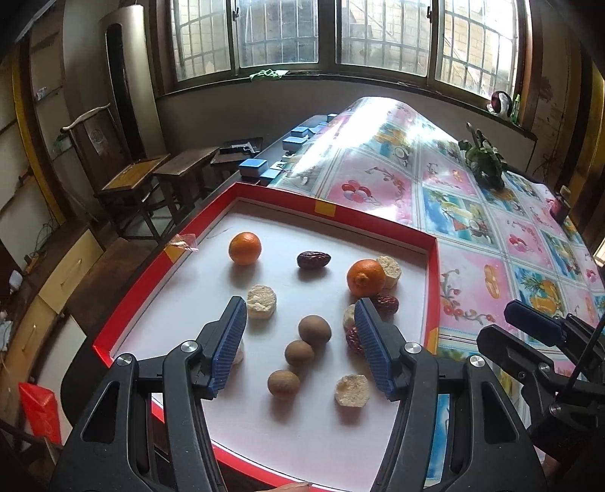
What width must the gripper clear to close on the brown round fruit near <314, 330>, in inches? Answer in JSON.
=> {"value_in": 0.9}
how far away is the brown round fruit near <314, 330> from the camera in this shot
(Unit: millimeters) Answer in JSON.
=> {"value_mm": 166}
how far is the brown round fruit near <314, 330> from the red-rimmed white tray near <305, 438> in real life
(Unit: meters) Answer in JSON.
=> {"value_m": 0.085}
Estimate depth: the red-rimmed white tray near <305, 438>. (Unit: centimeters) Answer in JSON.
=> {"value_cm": 12.5}
